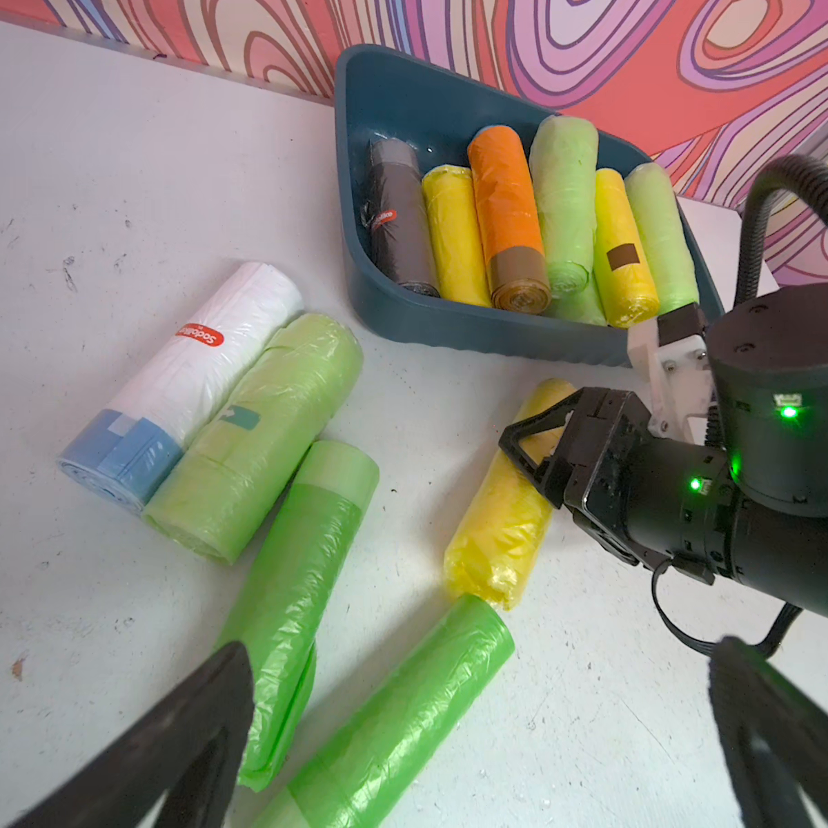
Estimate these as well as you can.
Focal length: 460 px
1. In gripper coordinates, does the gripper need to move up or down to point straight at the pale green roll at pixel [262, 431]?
down
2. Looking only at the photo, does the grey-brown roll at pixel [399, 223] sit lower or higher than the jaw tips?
higher
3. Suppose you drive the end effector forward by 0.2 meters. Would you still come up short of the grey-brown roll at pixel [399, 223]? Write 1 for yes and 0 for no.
1
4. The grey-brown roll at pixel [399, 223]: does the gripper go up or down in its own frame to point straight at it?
up
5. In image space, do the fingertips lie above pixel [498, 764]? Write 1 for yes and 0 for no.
1
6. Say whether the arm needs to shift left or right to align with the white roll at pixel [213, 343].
left
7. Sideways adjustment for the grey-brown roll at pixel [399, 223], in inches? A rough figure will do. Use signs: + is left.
2
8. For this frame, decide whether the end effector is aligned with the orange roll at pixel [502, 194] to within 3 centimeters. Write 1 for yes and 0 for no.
0
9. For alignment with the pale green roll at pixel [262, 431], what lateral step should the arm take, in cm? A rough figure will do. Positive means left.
11
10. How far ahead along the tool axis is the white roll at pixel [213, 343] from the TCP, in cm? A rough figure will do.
18
